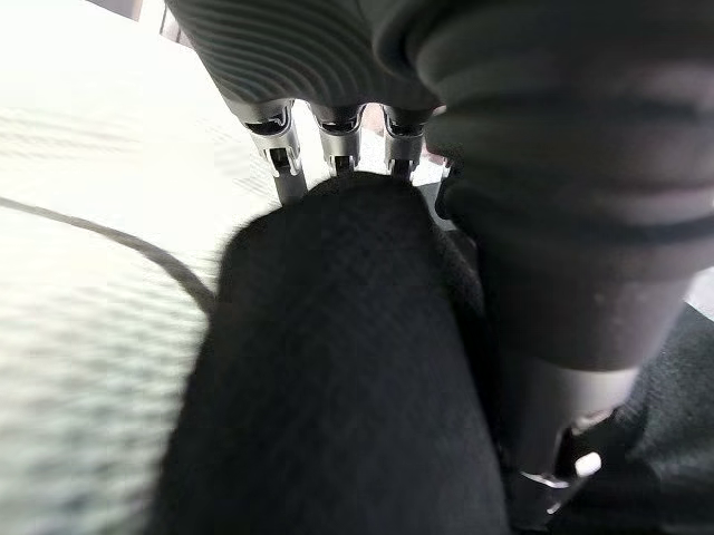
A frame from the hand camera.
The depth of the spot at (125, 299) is 6.9 centimeters.
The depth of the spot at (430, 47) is 5.2 centimeters.
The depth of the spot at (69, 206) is 8.8 centimeters.
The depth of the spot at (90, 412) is 5.0 centimeters.
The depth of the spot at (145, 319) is 6.7 centimeters.
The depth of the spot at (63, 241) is 7.5 centimeters.
